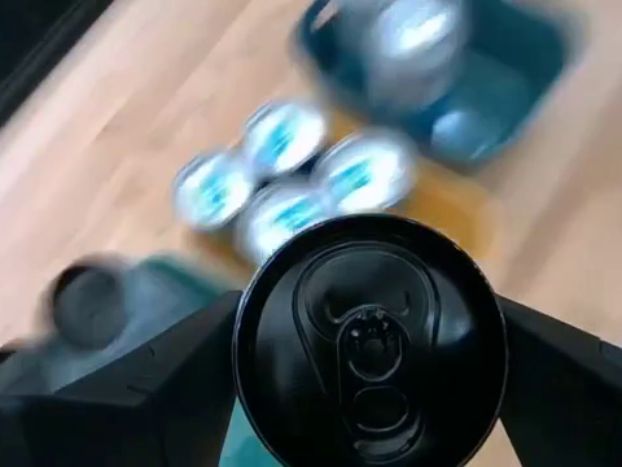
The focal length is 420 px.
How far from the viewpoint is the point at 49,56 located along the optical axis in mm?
483

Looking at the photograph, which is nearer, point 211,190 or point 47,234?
point 211,190

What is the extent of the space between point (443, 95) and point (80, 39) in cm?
43.4

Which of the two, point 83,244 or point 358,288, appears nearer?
point 358,288

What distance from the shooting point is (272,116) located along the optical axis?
269mm

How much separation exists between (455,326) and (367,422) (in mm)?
25

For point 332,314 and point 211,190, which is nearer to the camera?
point 332,314

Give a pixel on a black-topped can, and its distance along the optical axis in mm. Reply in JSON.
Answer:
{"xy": [371, 340], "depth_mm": 80}

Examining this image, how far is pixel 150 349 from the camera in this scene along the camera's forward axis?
7.3 cm

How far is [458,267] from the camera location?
8.4cm

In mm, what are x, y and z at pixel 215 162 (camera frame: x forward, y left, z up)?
(265, 60, 44)

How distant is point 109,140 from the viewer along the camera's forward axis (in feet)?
1.481

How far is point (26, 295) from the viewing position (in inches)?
16.26

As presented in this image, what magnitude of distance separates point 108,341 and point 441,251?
202 mm

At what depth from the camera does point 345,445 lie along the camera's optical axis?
0.076 metres

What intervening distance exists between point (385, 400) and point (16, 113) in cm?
56.2

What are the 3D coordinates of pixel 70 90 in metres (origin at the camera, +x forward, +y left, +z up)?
(0.480, 0.274, 0.163)

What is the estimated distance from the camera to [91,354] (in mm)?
224
